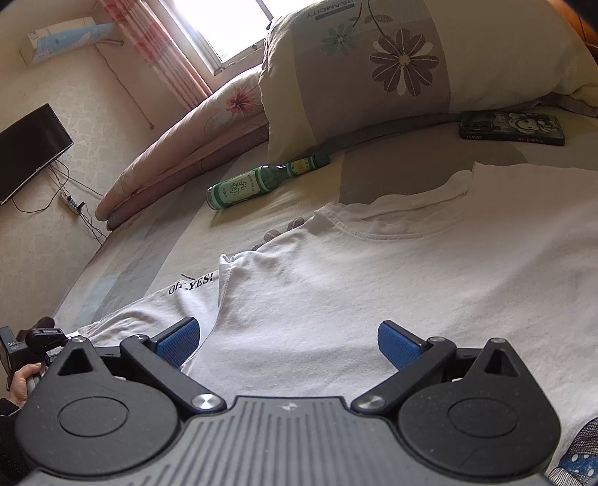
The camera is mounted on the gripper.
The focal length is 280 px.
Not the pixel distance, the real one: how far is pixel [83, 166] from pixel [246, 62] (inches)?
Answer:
around 64.0 in
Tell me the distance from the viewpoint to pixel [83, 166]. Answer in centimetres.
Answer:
around 159.3 cm
